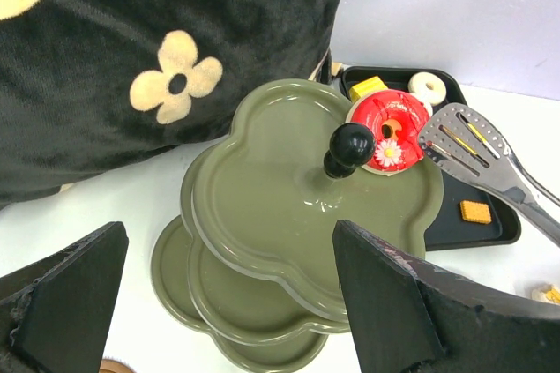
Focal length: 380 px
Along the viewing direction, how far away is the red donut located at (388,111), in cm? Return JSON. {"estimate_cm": 29.9}
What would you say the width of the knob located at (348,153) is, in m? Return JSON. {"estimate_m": 0.027}
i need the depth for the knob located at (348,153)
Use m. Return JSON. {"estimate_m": 0.241}
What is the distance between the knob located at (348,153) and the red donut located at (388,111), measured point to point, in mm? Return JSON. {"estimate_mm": 85}
